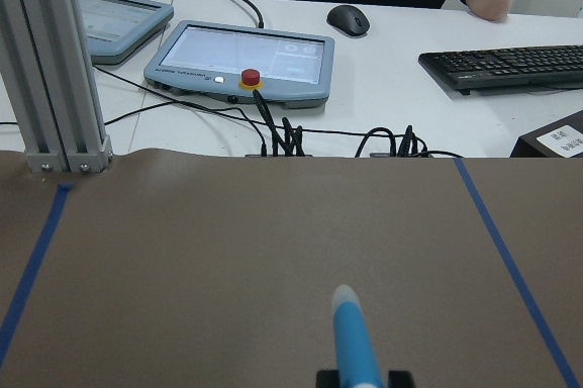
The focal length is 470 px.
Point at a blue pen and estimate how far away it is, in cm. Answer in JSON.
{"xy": [358, 367], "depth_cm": 16.8}
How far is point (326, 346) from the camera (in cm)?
34.1
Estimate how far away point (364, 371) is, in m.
0.166
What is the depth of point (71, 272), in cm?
36.1
